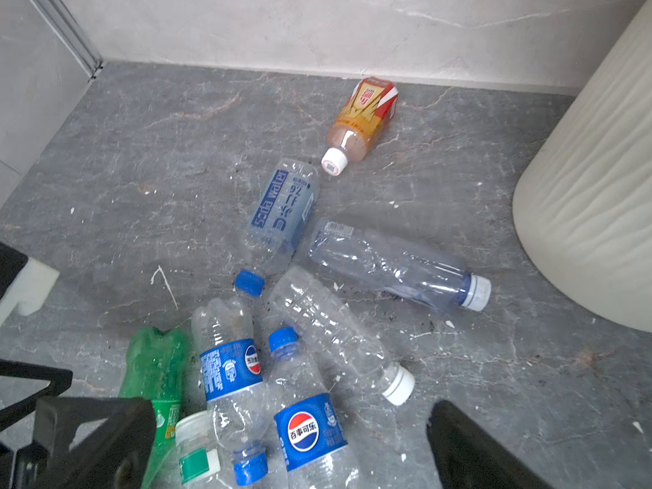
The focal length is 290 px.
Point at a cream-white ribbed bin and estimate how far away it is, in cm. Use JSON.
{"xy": [616, 194], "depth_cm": 21.1}
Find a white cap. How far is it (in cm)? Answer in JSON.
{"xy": [398, 392], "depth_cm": 26.4}
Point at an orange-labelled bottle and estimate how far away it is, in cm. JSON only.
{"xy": [366, 114], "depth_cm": 36.4}
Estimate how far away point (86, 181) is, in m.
0.48
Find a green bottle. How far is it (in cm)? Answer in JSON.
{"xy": [159, 350], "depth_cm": 29.7}
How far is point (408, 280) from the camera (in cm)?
28.6
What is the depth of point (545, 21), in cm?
36.4
